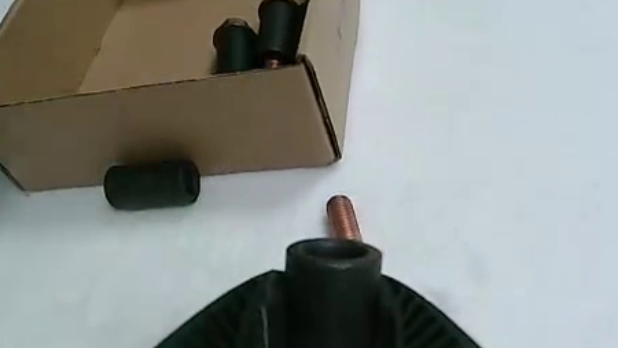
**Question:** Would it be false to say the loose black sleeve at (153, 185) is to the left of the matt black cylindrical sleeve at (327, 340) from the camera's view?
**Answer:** No.

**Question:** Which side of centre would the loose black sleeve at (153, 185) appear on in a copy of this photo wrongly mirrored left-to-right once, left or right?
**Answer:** Right.

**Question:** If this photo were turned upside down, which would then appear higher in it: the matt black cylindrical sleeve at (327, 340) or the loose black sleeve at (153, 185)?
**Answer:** The matt black cylindrical sleeve.

